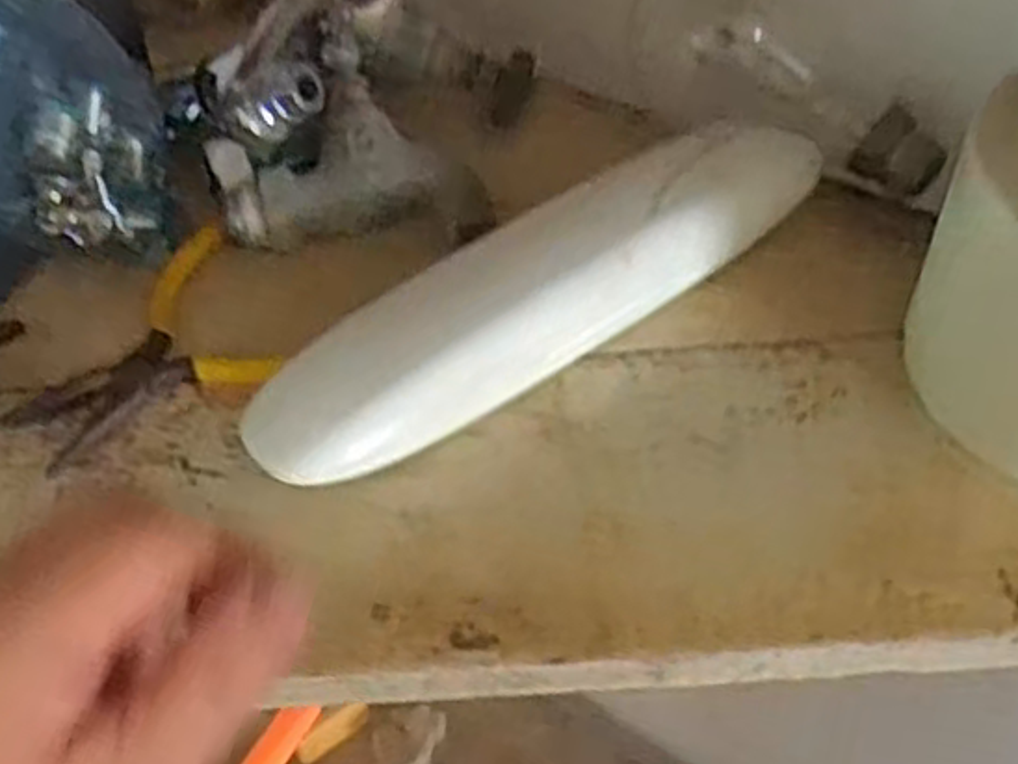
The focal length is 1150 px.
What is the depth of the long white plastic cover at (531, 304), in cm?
36.1
